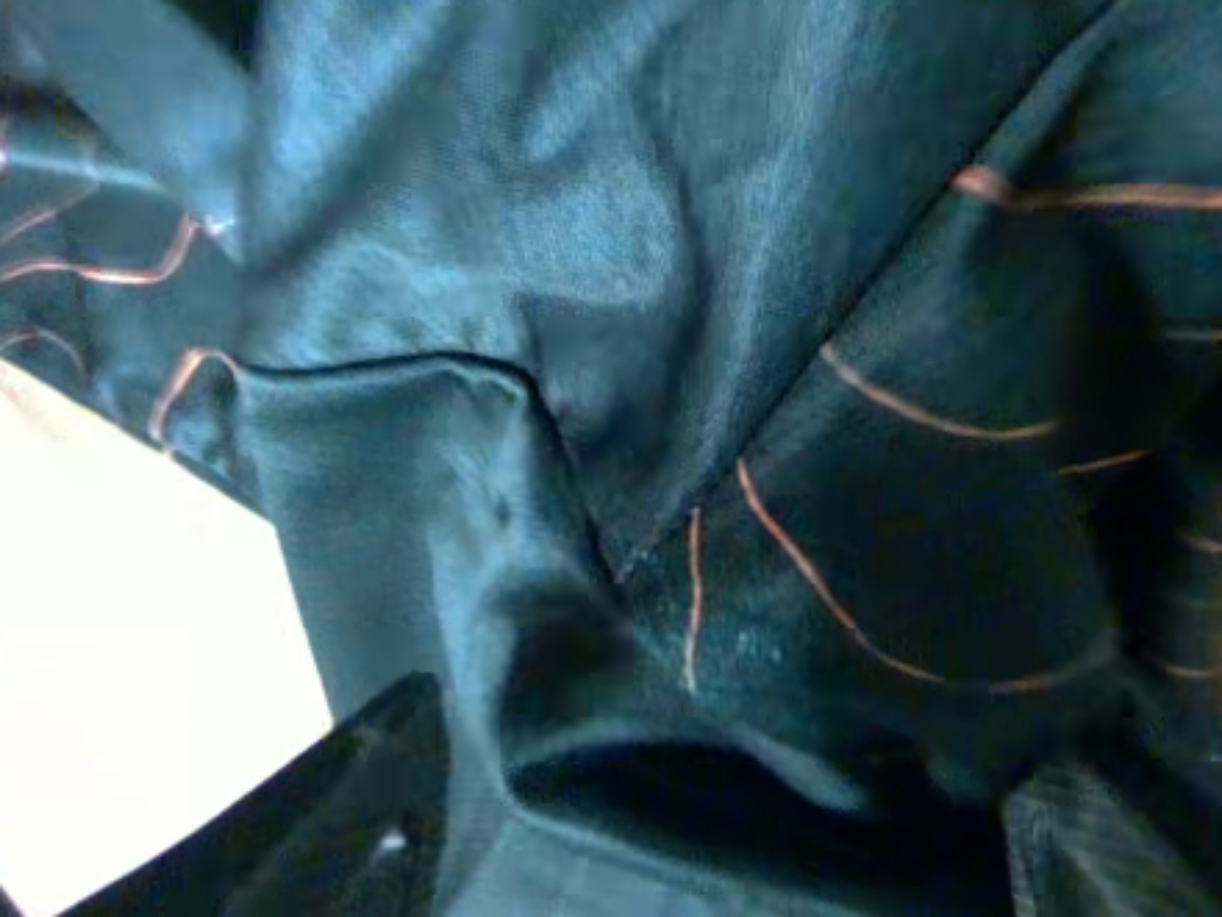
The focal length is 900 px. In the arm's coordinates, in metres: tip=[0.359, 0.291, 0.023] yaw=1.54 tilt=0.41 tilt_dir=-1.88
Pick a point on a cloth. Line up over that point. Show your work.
Cloth: at (687, 268)
Where the gripper would land: (712, 743)
Error right in the picture ≈ -0.006 m
Error up in the picture ≈ 0.048 m
Picture right, in the arm's axes = (cos(yaw), sin(yaw)) = (cos(1.54), sin(1.54)) = (0.031, 1.000)
Picture up, in the arm's axes = (-sin(yaw), cos(yaw)) = (-1.000, 0.031)
Move = error right * picture right + error up * picture up = -0.006 * (0.031, 1.000) + 0.048 * (-1.000, 0.031) = (-0.048, -0.005) m
Target = tip + move = (0.359, 0.291) + (-0.048, -0.005) = (0.311, 0.286) m
Distance to move = sqrt((-0.048)^2 + (-0.005)^2) = 0.048 m
Already lined up (within 0.02 m)? 0.048 >= 0.02, so no
